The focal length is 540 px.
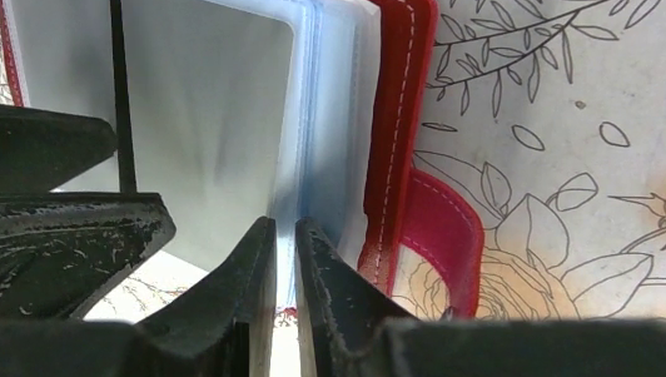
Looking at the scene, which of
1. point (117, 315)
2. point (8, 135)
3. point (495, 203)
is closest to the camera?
point (495, 203)

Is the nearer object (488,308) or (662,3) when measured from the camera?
(662,3)

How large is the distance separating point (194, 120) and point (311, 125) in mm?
39

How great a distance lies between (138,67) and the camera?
0.494ft

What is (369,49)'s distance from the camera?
4.61 inches

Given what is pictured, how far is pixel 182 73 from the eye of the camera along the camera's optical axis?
0.470ft

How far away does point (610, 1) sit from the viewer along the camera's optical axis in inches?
3.85

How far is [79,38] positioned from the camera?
0.159 meters

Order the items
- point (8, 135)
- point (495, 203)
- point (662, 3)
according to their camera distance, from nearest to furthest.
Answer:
1. point (662, 3)
2. point (495, 203)
3. point (8, 135)

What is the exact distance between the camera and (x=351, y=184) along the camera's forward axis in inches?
5.20

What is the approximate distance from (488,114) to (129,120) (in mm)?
106

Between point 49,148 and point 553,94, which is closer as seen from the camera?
point 553,94

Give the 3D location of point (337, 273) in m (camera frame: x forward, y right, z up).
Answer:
(0.101, 0.001, -0.016)

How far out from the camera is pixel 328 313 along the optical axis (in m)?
0.084

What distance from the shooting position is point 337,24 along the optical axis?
0.115 meters

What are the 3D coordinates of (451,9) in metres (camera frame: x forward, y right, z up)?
(0.112, 0.024, 0.037)

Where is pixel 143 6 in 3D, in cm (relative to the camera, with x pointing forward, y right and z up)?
(14.1, -5.2, 4.9)

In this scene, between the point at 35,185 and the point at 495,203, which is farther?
the point at 35,185

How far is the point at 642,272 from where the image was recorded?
0.116 m

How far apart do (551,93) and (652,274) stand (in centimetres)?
4.2

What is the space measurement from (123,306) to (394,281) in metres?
0.141

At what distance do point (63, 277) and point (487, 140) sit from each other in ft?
0.347

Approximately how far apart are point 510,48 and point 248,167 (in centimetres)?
7.2
